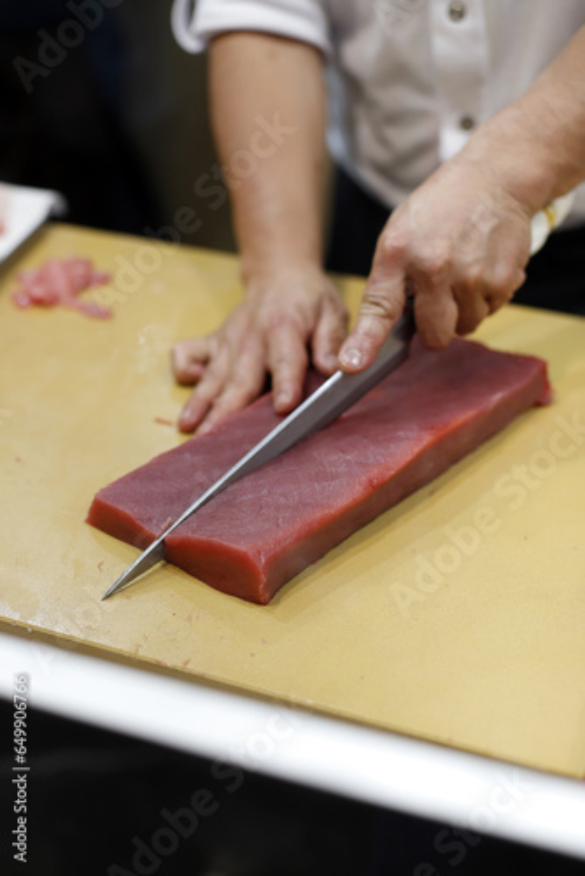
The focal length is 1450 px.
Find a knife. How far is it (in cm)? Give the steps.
Position in the image: (326, 403)
Opposite edges: (102, 596), (571, 197)
Span in the image = sqrt((571 - 102)**2 + (596 - 197)**2) = 616 px
Real span ~ 40.6 cm
Depth = focal length * real span / span in the image = 1450 * 40.6 / 616 = 95.6 cm
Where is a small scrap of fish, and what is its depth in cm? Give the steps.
Position in the image: (62, 286)
Opposite edges: (20, 284), (105, 282)
Span in the image = sqrt((105 - 20)**2 + (284 - 282)**2) = 85 px
Real span ~ 6.8 cm
Depth = focal length * real span / span in the image = 1450 * 6.8 / 85 = 116.0 cm
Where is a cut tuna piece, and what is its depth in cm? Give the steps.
Position in the image: (319, 470)
Opposite edges: (116, 536), (543, 372)
Span in the image = sqrt((543 - 116)**2 + (536 - 372)**2) = 457 px
Real span ~ 29.4 cm
Depth = focal length * real span / span in the image = 1450 * 29.4 / 457 = 93.3 cm
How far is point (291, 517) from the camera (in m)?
0.89
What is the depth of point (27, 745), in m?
0.89
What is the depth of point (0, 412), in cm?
101.5
